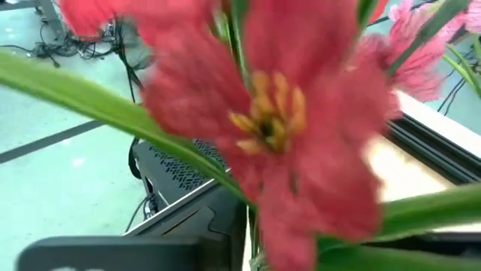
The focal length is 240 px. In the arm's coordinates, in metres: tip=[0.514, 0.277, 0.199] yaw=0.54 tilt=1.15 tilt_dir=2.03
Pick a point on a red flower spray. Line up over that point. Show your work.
Red flower spray: at (262, 129)
Where the gripper would land: (264, 180)
Offset right in the picture ≈ -0.012 m
Offset up in the picture ≈ -0.013 m (measured in the arm's xy plane; from this camera angle, the point appears above the landing spot)
Picture right, in the arm's axes = (cos(yaw), sin(yaw)) = (cos(0.54), sin(0.54)) = (0.858, 0.514)
Picture up, in the arm's axes = (-sin(yaw), cos(yaw)) = (-0.514, 0.858)
Move = offset right * picture right + offset up * picture up = -0.012 * (0.858, 0.514) + (-0.013) * (-0.514, 0.858) = (-0.004, -0.017) m
New position = tip + move = (0.514, 0.277) + (-0.004, -0.017) = (0.510, 0.260) m
Length of the move = sqrt((-0.004)^2 + (-0.017)^2) = 0.017 m
Lined up already (within 0.02 m)? 0.017 < 0.02, so yes
